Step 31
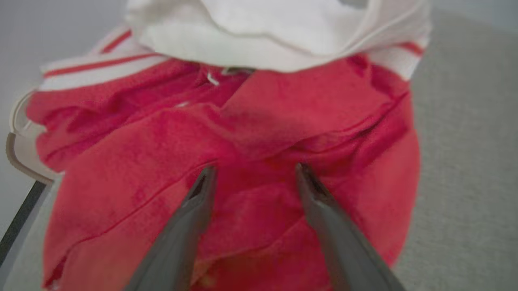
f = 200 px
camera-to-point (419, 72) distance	19 cm.
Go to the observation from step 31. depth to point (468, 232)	13 cm.
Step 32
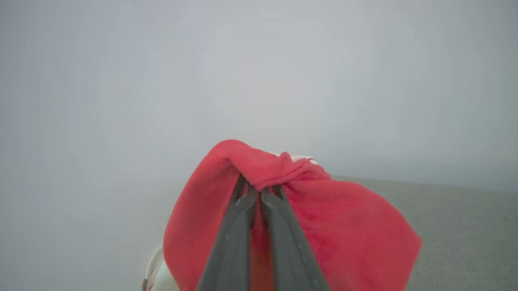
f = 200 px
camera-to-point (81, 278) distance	47 cm.
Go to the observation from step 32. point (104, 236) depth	50 cm.
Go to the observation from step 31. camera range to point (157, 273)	5 cm.
